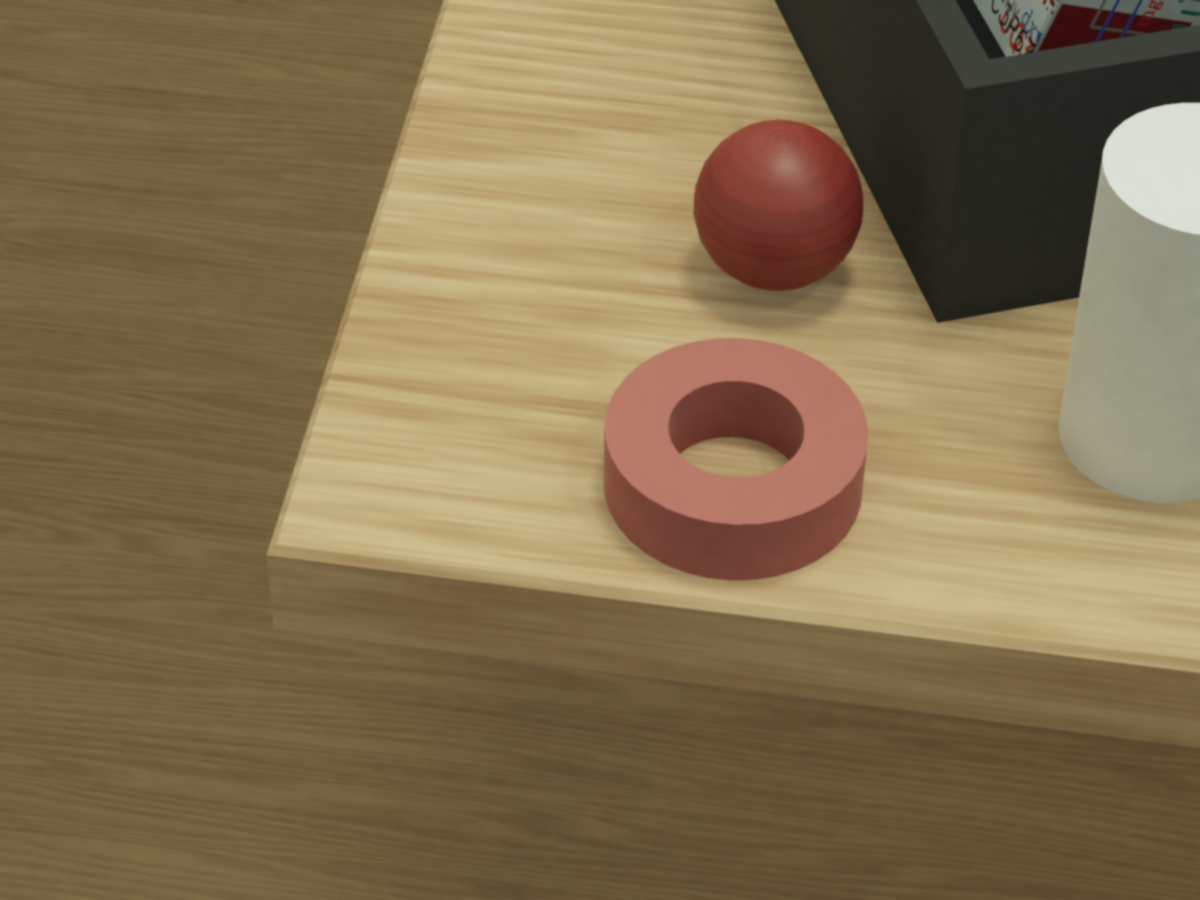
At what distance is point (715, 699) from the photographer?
1522mm

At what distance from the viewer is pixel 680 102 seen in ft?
2.75

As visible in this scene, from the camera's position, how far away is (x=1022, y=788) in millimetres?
1485

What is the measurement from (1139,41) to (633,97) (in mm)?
157

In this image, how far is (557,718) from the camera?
151.2 centimetres

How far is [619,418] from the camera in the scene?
2.377 feet

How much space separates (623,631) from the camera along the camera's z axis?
720 mm

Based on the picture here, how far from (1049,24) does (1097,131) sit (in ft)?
0.17

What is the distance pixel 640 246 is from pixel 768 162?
5.4 cm

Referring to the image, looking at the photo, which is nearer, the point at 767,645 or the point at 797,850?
the point at 767,645

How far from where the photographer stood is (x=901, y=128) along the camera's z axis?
2.548 ft

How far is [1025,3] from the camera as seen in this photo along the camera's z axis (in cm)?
79.6

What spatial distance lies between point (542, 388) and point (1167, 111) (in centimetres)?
16.6

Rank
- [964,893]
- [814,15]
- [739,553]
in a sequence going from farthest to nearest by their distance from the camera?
[964,893] > [814,15] > [739,553]

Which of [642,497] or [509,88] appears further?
[509,88]

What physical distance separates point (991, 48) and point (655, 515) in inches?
8.35

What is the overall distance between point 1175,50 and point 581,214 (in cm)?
16.2

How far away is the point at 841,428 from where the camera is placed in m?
0.72

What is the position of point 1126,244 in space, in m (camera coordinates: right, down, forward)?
(0.117, -0.046, 0.687)

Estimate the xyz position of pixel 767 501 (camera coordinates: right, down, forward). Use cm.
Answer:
(3.8, 1.2, 70.6)

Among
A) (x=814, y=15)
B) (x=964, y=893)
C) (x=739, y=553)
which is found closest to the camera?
(x=739, y=553)

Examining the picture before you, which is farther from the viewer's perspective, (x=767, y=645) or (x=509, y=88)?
(x=509, y=88)

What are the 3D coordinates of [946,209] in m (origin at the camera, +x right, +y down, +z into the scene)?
(0.085, -0.059, 0.753)
